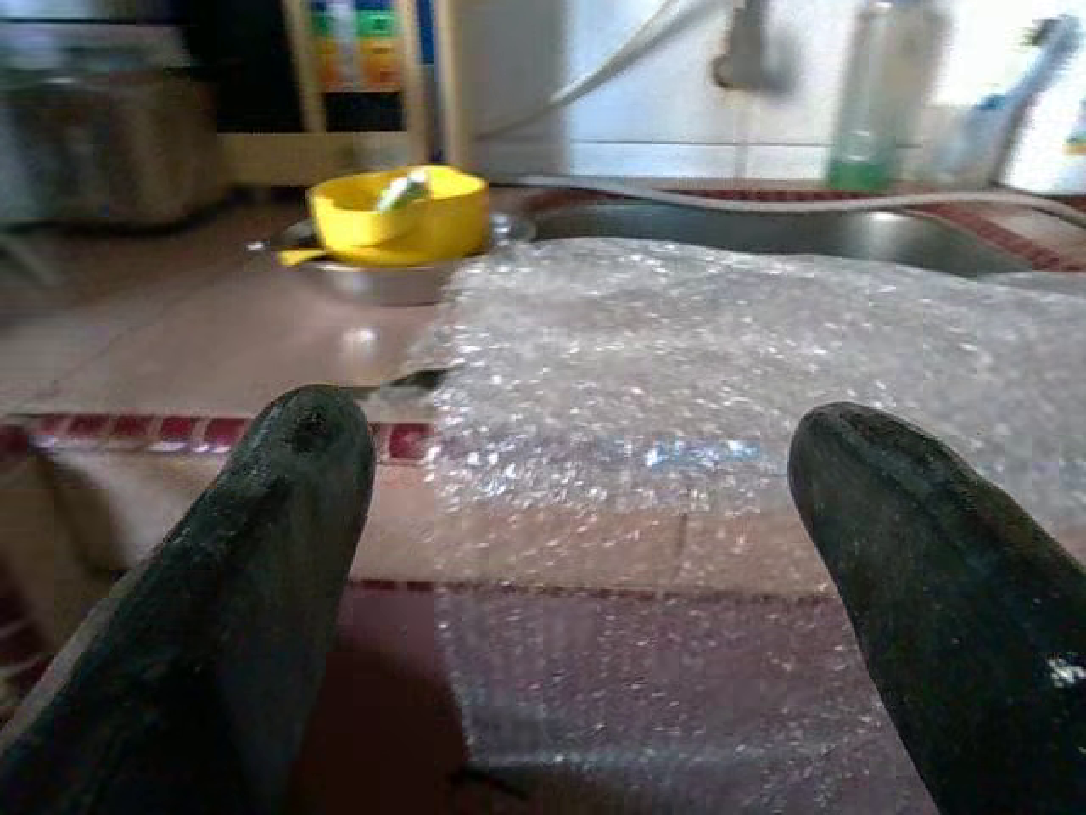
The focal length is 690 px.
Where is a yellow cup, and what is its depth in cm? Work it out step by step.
Pixel: (438, 228)
Endpoints: (317, 229), (487, 206)
Apparent size = √((487 − 317)² + (229 − 206)²) = 172 px
Physical size ≈ 10.5 cm
Depth = focal length × physical size / apparent size = 690 × 10.5 / 172 = 42.1 cm
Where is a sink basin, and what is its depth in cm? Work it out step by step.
Pixel: (906, 238)
Endpoints: (551, 210), (999, 250)
Apparent size = √((999 − 551)² + (250 − 210)²) = 450 px
Physical size ≈ 39.6 cm
Depth = focal length × physical size / apparent size = 690 × 39.6 / 450 = 60.7 cm
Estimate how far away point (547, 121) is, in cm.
74.2
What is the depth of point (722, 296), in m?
0.337
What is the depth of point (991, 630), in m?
0.063
